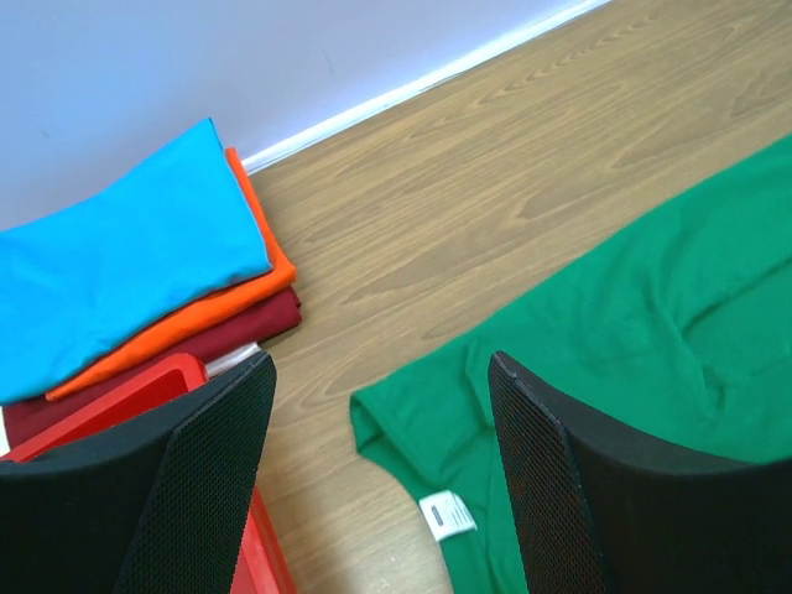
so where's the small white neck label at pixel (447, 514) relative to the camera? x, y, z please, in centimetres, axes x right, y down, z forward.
(3.4, 15.2, 34.6)
